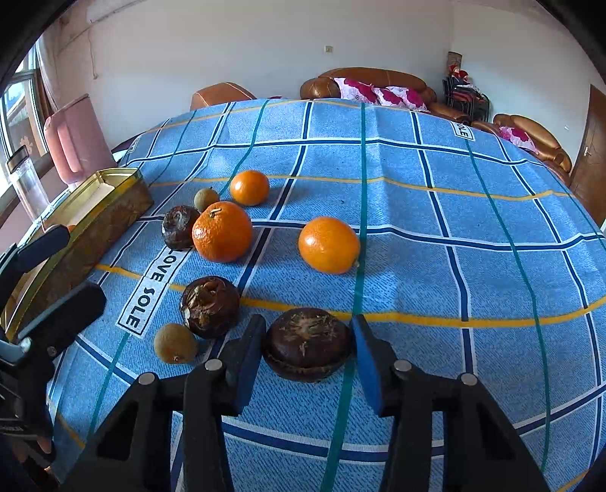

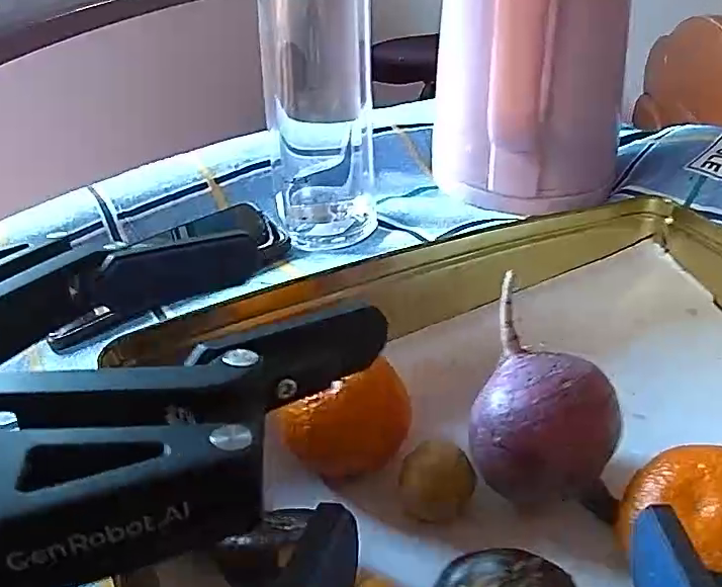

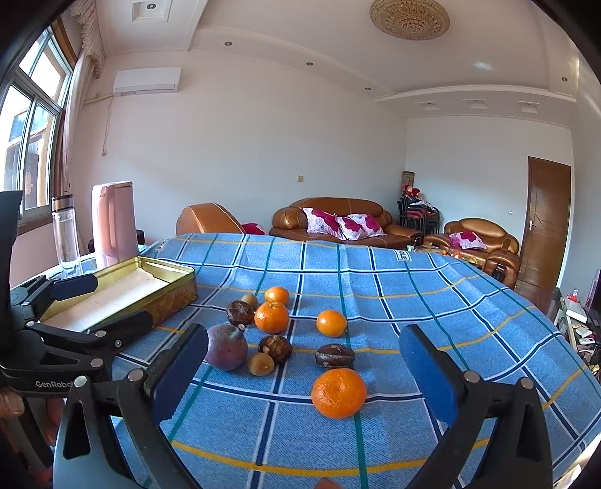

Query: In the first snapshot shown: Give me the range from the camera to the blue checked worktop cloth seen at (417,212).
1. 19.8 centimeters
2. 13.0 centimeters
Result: 1. 19.8 centimeters
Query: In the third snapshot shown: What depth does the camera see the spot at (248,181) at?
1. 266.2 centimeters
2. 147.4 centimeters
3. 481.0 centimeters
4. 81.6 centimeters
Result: 1. 266.2 centimeters
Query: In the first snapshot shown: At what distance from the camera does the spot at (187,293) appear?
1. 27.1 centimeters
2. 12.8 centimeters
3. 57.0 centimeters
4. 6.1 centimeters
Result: 2. 12.8 centimeters
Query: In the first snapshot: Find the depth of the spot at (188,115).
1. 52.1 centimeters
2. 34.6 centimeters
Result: 2. 34.6 centimeters
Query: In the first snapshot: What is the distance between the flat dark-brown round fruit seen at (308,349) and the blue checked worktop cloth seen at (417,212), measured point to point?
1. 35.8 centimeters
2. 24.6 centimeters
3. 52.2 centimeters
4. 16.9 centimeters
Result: 4. 16.9 centimeters
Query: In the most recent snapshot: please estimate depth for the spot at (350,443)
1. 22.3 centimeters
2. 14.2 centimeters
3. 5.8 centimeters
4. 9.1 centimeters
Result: 2. 14.2 centimeters
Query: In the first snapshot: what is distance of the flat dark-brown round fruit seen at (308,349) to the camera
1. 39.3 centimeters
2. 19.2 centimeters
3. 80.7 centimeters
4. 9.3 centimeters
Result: 4. 9.3 centimeters
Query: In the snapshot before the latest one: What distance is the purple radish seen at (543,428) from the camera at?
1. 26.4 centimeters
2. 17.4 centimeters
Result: 2. 17.4 centimeters
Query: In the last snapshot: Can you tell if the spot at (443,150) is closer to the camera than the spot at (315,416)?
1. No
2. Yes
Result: 1. No
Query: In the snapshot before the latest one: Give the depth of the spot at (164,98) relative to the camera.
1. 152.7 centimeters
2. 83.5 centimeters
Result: 1. 152.7 centimeters
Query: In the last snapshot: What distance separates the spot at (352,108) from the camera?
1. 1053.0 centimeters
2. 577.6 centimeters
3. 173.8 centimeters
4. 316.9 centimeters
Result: 4. 316.9 centimeters
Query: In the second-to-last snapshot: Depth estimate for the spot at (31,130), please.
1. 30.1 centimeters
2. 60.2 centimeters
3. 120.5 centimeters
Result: 3. 120.5 centimeters
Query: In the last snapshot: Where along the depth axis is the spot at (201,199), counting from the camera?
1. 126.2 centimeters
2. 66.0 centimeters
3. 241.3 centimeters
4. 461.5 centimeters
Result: 3. 241.3 centimeters
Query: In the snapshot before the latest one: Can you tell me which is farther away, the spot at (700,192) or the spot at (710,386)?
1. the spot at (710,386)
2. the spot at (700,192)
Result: 2. the spot at (700,192)
